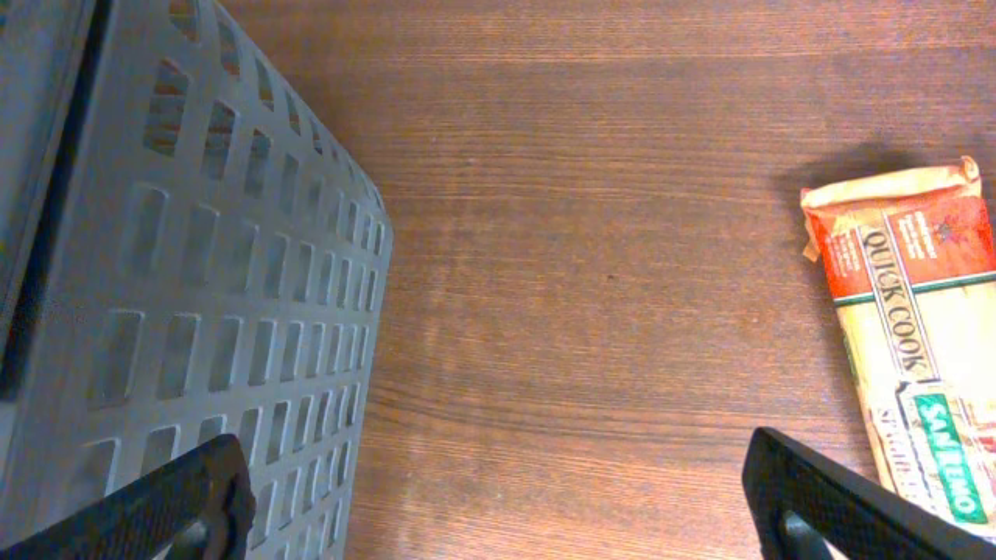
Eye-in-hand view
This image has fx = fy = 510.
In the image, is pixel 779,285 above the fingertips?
Yes

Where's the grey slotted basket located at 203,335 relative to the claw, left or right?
Left

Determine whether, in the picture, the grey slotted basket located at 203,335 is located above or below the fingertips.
Above

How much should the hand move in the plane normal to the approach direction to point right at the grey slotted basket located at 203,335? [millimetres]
Left 101 mm, down 20 mm

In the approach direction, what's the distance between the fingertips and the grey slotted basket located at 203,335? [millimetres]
76 mm

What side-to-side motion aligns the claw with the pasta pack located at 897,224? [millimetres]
Right 232 mm

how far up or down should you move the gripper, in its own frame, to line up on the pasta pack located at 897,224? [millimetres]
Down 26 mm

